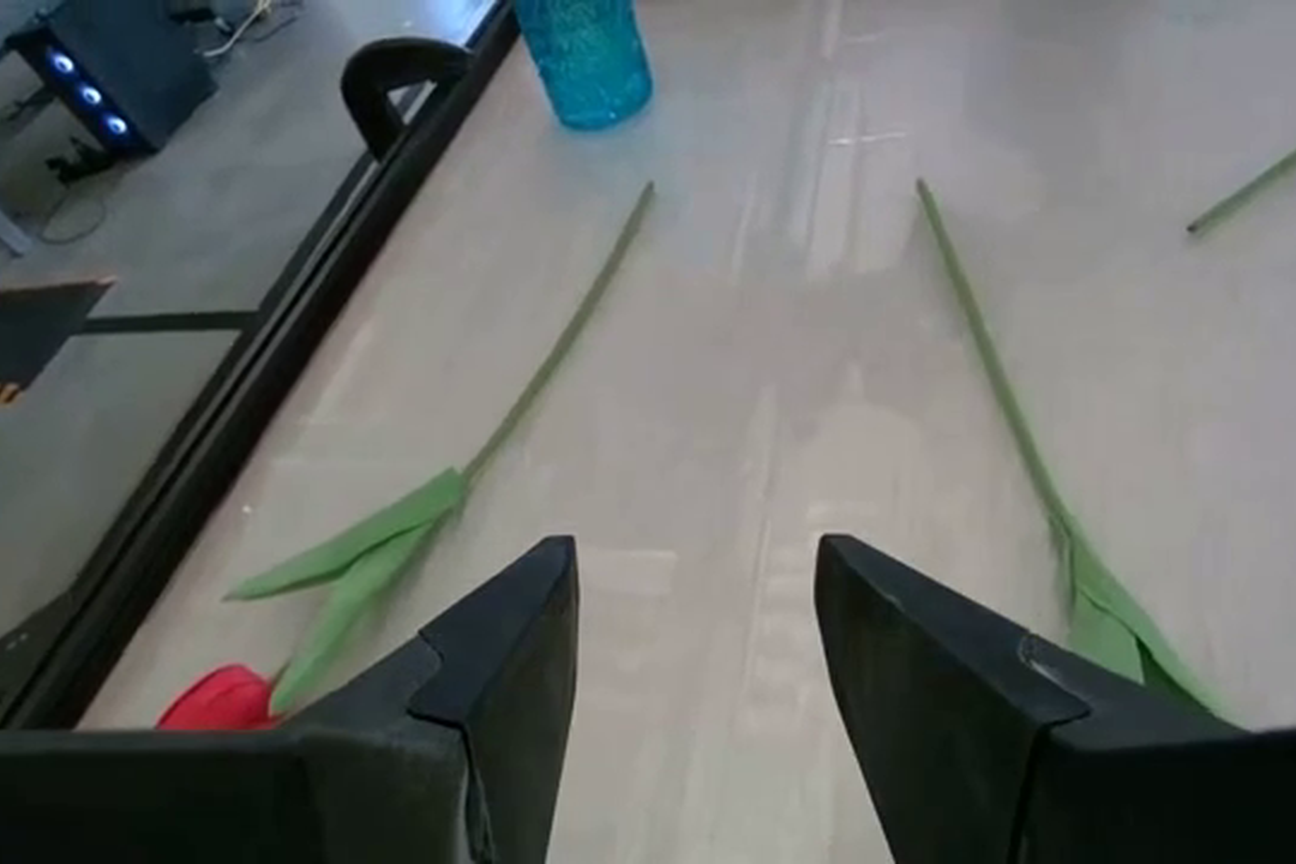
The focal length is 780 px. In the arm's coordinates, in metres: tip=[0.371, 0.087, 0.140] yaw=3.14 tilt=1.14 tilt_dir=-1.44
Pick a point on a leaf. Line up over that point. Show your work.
Leaf: at (438, 495)
Going straight down, the gripper lands at: (811, 858)
Gap right in the image ≈ -0.122 m
Gap up in the image ≈ 0.135 m
Image right, in the arm's axes = (cos(yaw), sin(yaw)) = (cos(3.14), sin(3.14)) = (-1.000, 0.002)
Image up, in the arm's axes = (-sin(yaw), cos(yaw)) = (-0.002, -1.000)
Move = gap right × image right + gap up × image up = -0.122 × (-1.000, 0.002) + 0.135 × (-0.002, -1.000) = (0.122, -0.135) m
New position = tip + move = (0.371, 0.087) + (0.122, -0.135) = (0.493, -0.048) m
Distance to move = √(0.122² + (-0.135)²) = 0.182 m
Lined up before moving (within 0.02 m)? 0.182 ≥ 0.02, so no
